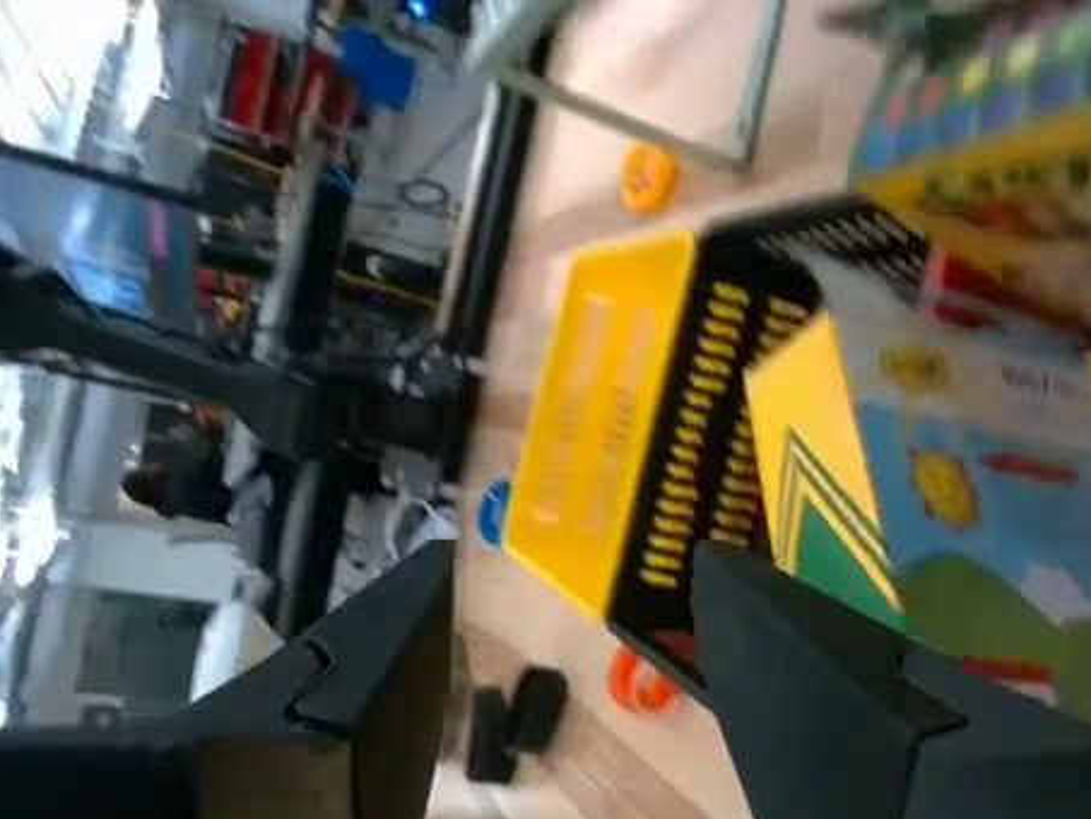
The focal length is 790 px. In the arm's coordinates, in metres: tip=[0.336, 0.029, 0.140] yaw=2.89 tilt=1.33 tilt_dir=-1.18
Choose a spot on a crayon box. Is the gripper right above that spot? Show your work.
Crayon box: at (947, 567)
Going straight down, the gripper lands at: (1005, 639)
Offset right in the picture ≈ 0.000 m
Offset up in the picture ≈ 0.012 m
Picture right, in the arm's axes = (cos(yaw), sin(yaw)) = (cos(2.89), sin(2.89)) = (-0.969, 0.249)
Picture up, in the arm's axes = (-sin(yaw), cos(yaw)) = (-0.249, -0.969)
Move = offset right × picture right + offset up × picture up = 0.000 × (-0.969, 0.249) + 0.012 × (-0.249, -0.969) = (-0.003, -0.012) m
Target = tip + move = (0.336, 0.029) + (-0.003, -0.012) = (0.333, 0.017) m
Distance to move = √((-0.003)² + (-0.012)²) = 0.012 m
Lined up (within 0.02 m)? 0.012 < 0.02, so yes
